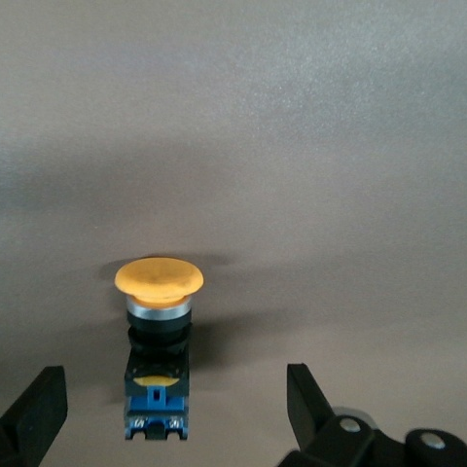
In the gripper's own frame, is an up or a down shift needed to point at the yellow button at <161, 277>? up
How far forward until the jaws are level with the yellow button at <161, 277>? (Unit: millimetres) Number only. 5
